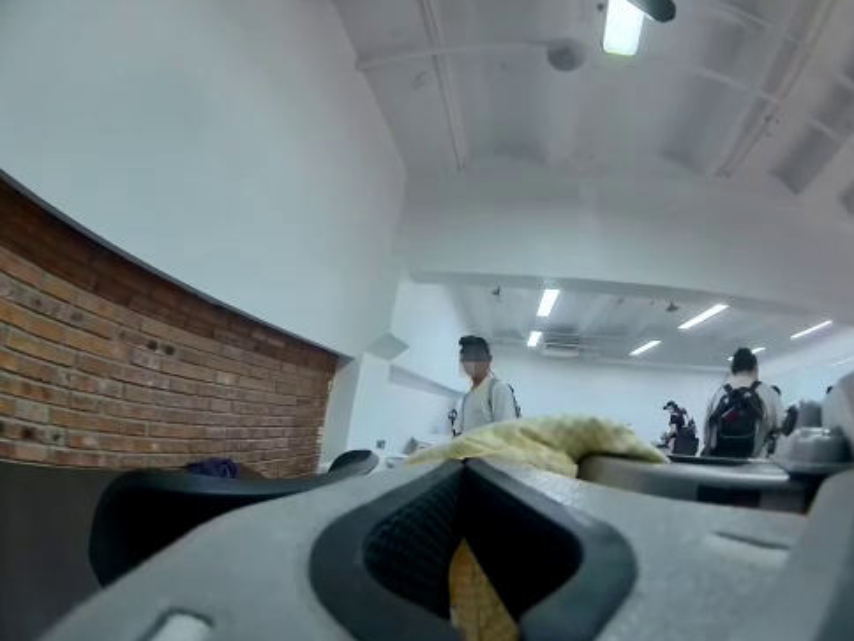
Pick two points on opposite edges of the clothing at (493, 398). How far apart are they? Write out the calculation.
Actual size ≈ 31.1 cm
Edges: (463, 407), (512, 393)
Size in the image = sqrt((512 - 463)^2 + (407 - 393)^2) = 51 px
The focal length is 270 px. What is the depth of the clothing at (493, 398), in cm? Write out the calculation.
Distance = focal length * actual size / size in the image = 270 * 31.1 / 51 = 164.6 cm
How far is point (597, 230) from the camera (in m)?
1.786
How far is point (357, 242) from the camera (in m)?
1.587
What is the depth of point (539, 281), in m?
1.878
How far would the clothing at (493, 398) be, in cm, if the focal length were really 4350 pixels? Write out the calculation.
Distance = focal length * actual size / size in the image = 4350 * 31.1 / 51 = 2652.6 cm
